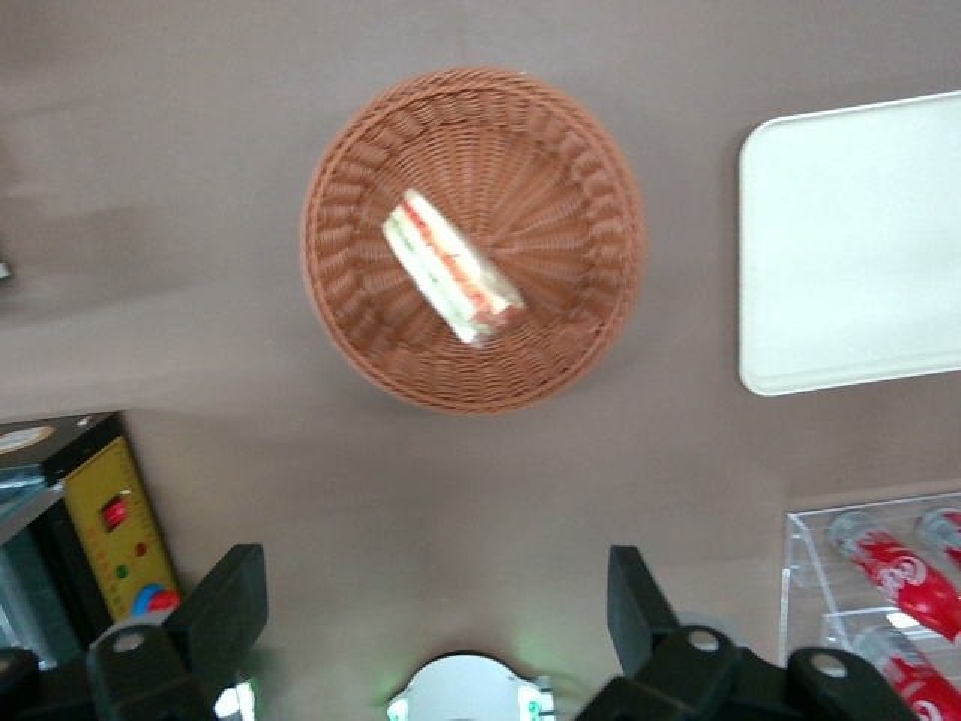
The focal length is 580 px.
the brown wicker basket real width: 289 millimetres.
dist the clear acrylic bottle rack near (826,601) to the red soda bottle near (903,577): 137 millimetres.
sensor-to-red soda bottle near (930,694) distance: 564 millimetres.
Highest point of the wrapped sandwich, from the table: 122 millimetres.
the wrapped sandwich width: 58 millimetres.
